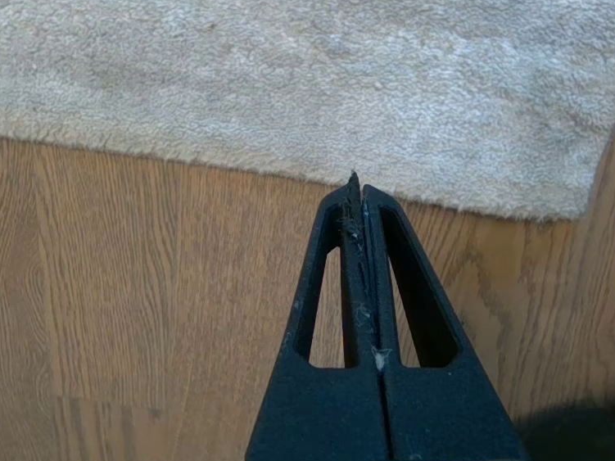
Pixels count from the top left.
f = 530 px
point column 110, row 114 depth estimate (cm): 44.1
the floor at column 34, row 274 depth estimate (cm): 51.9
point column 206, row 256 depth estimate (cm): 50.2
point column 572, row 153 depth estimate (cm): 41.6
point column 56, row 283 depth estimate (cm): 52.2
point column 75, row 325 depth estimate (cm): 54.1
